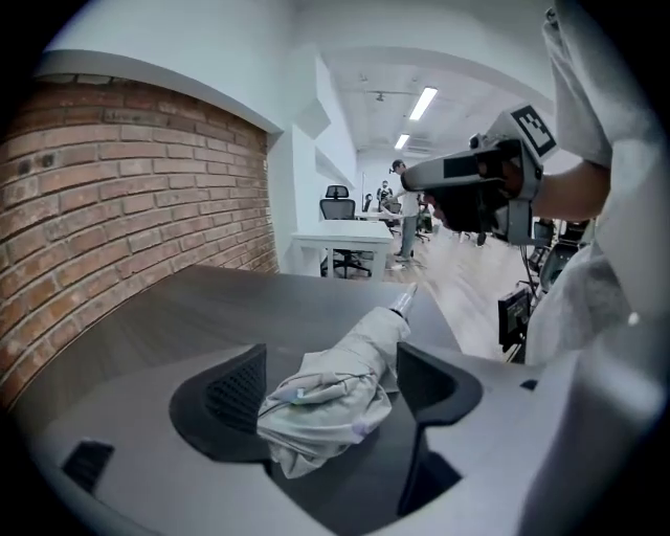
what depth is the spot at pixel (456, 307) at
Use centimetres. Digits only. 141
How far into the scene is the spot at pixel (291, 330), counting from the camera? Use centimetres. Digits only. 24
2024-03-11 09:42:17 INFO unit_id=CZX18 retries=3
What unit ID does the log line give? CZX18
The spot at pixel (193, 227) and the table at (209, 314): which one is nearer to the camera? table at (209, 314)
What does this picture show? A wide-angle view shows a gripper around a bundled, light-coloured fabric item that looks like a folded umbrella on a dark table, with a brick wall on the left and people in a bright office behind.
For the spot at pixel (328, 358) and the spot at pixel (398, 126), which is farther from the camera? spot at pixel (398, 126)
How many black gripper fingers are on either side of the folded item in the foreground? There are two black gripper fingers.
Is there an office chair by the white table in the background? Yes, a dark office chair is beside the white table.
